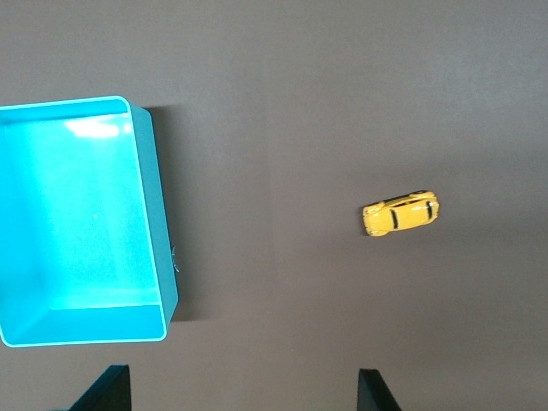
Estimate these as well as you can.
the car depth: 54.0 centimetres
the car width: 4.8 centimetres
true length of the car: 10.8 centimetres
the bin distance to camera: 54.0 centimetres
